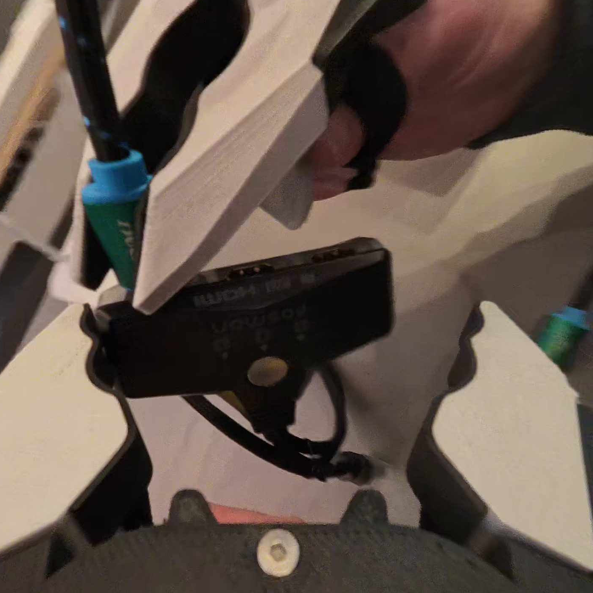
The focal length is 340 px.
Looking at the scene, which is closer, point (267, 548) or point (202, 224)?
point (267, 548)

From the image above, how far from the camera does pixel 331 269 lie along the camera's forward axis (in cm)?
10.0

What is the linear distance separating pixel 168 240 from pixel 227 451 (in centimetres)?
25.9

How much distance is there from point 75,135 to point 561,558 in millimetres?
667

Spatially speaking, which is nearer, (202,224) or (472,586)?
(472,586)

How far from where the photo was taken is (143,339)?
9.3 centimetres

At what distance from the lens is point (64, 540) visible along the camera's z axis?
0.171ft

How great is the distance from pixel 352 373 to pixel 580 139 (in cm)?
25.7

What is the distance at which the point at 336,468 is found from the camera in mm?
184

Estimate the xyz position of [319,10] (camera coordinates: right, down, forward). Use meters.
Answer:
(0.005, -0.062, 0.079)

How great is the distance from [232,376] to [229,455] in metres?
0.215

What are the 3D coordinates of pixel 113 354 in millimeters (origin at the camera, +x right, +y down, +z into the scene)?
(-53, 17, 96)

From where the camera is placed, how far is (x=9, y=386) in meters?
0.077

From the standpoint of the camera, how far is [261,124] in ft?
0.244

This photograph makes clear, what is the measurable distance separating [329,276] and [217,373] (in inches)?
1.74

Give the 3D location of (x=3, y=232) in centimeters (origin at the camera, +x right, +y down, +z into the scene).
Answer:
(-44.4, -9.4, 50.0)

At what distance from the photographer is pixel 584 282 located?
250 mm

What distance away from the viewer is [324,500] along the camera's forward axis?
0.250 meters

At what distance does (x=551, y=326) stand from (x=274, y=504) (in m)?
0.238

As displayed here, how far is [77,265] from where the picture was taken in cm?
8.3
